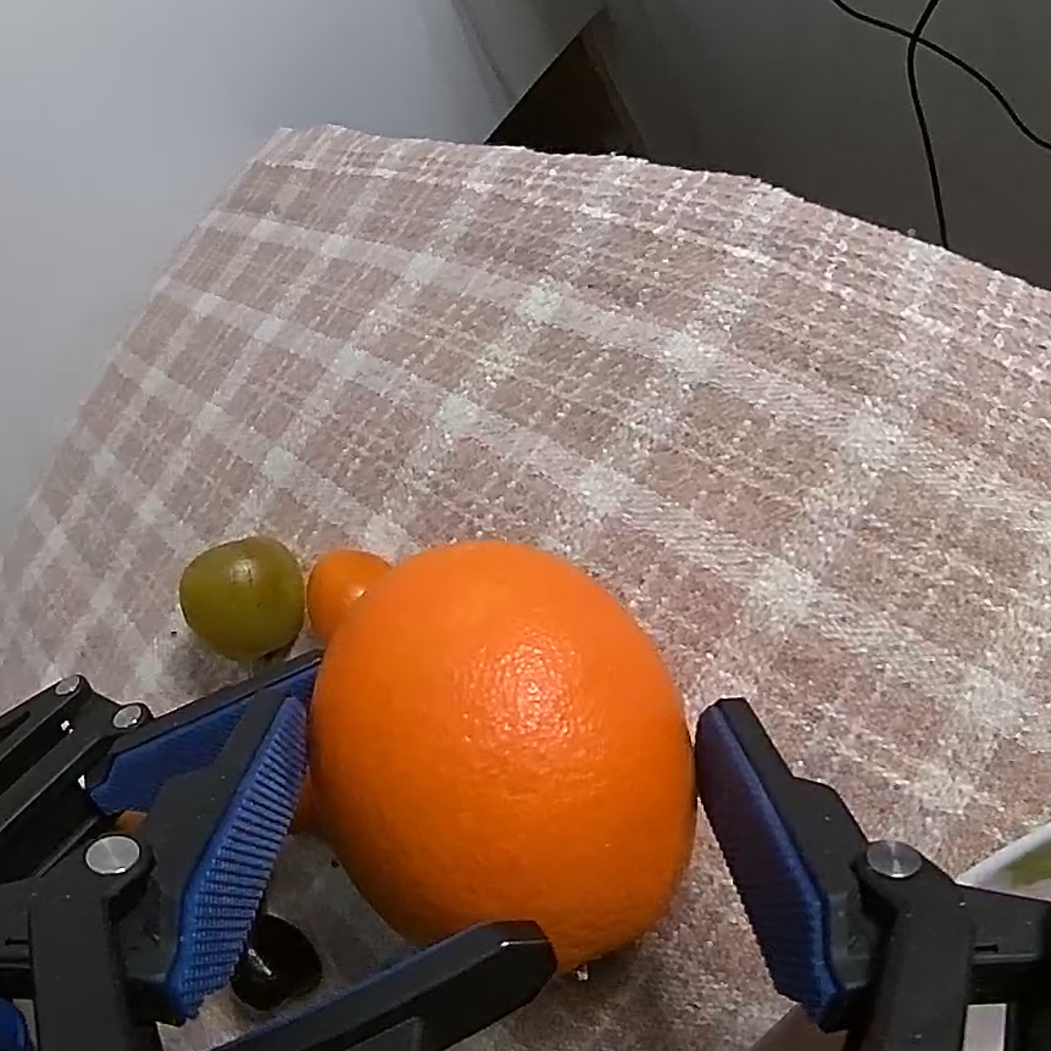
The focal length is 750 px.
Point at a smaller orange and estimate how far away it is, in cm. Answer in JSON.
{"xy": [329, 585], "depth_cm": 17.8}
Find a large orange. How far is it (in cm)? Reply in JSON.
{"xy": [499, 723], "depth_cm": 9.8}
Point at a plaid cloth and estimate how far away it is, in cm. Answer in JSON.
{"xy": [1007, 563], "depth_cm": 12.5}
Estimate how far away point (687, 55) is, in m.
0.453
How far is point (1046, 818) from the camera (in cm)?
10.3
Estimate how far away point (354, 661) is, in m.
0.112
